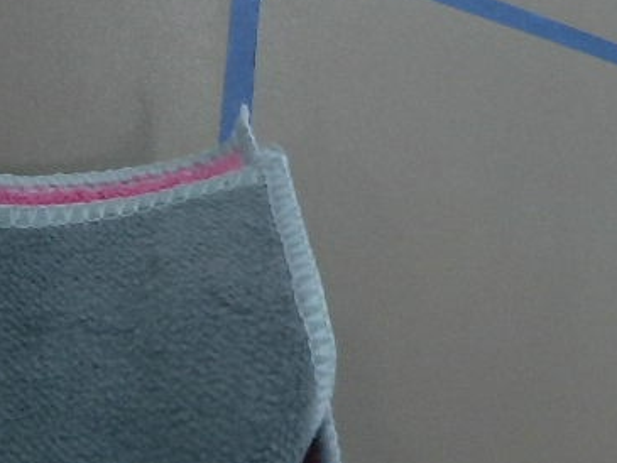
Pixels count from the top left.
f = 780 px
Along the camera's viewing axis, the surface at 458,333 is 26.2 cm out.
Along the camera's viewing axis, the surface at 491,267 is 27.5 cm out.
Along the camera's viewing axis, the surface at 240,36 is 24.4 cm out.
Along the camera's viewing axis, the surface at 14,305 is 18.8 cm out.
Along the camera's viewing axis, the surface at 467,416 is 25.7 cm out.
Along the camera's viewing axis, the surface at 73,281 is 19.4 cm out.
